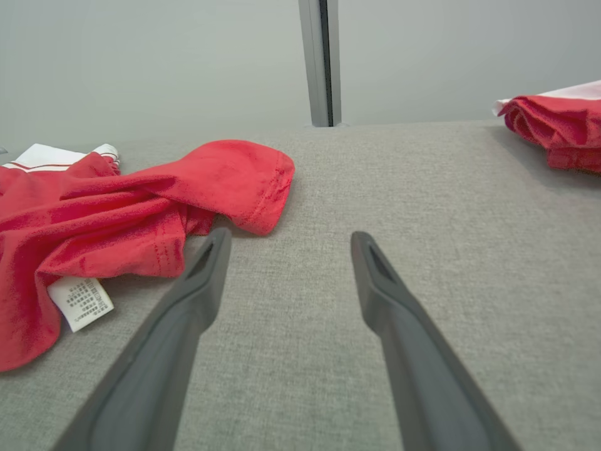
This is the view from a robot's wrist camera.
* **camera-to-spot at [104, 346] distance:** 15.9 cm
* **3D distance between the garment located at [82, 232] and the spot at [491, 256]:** 23.1 cm
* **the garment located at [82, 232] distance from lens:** 16.7 cm
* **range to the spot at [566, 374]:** 12.5 cm
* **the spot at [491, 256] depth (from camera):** 17.3 cm
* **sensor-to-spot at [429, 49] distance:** 51.4 cm
